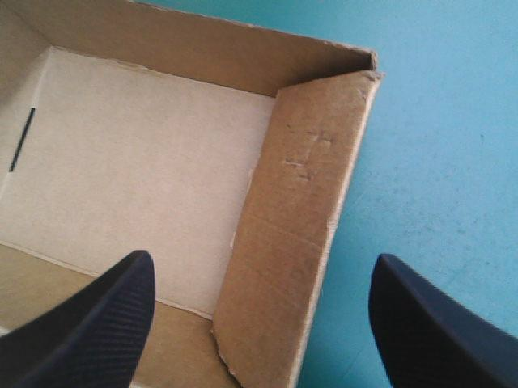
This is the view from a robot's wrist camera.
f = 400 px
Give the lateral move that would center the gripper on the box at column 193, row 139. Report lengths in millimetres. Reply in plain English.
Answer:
That's 55 millimetres left.
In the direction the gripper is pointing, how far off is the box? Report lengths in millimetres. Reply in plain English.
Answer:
About 212 millimetres.
